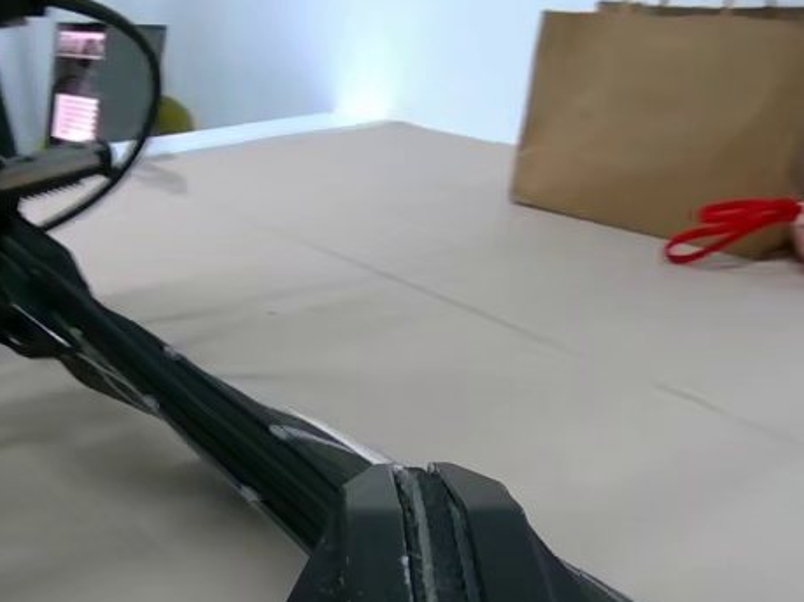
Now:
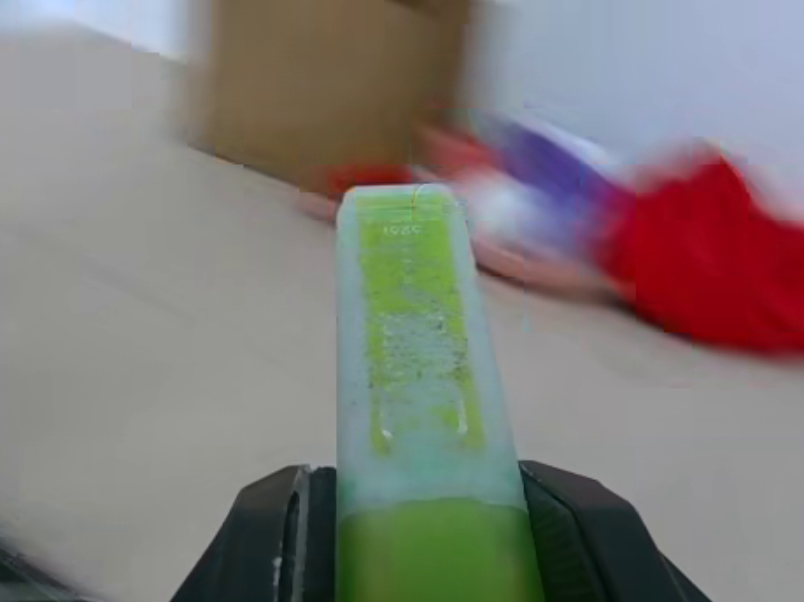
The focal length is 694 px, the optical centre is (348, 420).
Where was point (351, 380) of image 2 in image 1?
moved
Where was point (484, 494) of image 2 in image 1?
moved
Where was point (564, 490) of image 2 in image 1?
on the gripper
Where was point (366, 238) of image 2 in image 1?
moved
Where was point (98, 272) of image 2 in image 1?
[474, 310]
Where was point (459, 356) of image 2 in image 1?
moved
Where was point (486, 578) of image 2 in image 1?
moved
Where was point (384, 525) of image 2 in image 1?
moved
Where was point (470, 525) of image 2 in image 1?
moved
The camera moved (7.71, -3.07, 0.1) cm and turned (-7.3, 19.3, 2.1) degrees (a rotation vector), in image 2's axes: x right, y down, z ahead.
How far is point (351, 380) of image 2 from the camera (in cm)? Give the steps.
Match in image 1: it moved, so can't triangulate
Depth ≈ 9.8 cm
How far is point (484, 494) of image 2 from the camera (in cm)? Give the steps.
Match in image 1: it moved, so can't triangulate
Depth ≈ 8.3 cm
